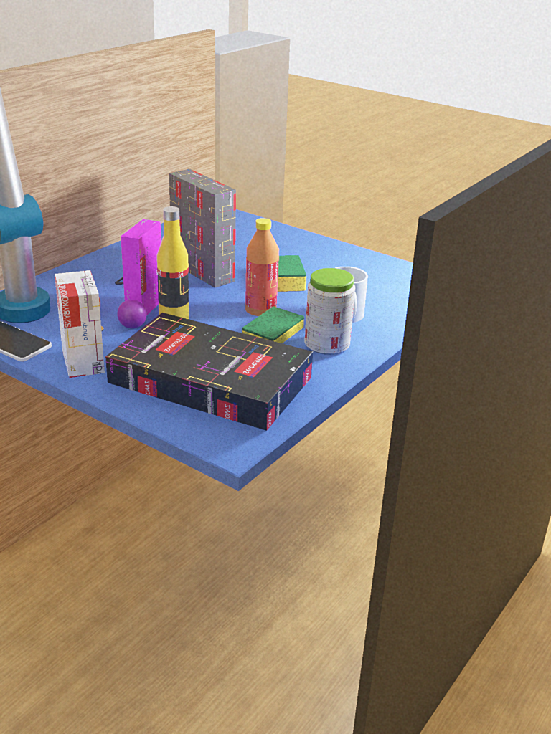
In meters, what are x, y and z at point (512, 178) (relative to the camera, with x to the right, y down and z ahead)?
(0.296, -0.235, 1.083)

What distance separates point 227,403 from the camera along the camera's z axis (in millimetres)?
1429

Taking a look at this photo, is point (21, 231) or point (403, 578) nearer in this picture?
point (403, 578)

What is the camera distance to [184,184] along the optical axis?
1.833m

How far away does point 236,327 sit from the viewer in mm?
1719

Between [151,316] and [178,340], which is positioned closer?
[178,340]

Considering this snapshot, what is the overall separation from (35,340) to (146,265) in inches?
10.11

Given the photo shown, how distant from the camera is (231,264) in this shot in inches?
73.61

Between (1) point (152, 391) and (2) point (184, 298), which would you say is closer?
(1) point (152, 391)

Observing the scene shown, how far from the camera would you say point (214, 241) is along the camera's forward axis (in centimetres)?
181.3

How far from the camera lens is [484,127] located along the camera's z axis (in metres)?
5.472

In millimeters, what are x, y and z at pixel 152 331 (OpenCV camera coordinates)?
(-224, -65, 1579)

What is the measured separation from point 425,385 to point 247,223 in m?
1.211

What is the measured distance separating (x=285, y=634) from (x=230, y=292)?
75.6cm

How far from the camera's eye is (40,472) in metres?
2.112

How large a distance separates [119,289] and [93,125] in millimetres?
367

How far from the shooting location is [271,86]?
10.564 feet
